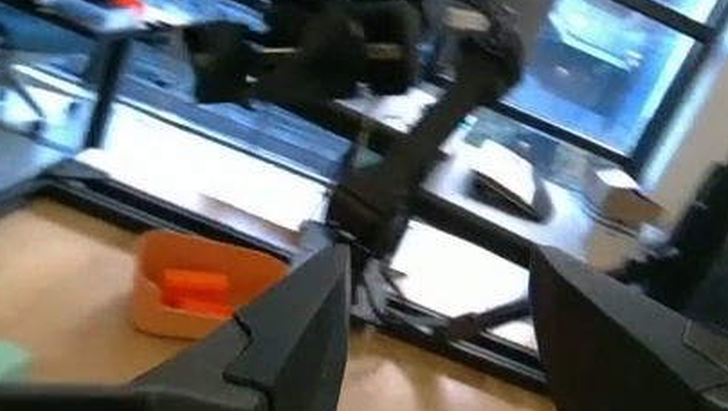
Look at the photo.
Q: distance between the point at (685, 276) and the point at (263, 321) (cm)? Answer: It comes to 70.4 cm.
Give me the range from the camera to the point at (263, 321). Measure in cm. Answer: 7.5 cm or so.
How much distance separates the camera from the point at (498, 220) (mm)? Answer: 1094 mm from the camera.
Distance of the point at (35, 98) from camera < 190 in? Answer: yes
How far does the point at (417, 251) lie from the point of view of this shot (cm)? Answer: Its depth is about 99.6 cm.
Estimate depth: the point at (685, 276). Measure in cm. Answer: Maybe 66.1 cm.
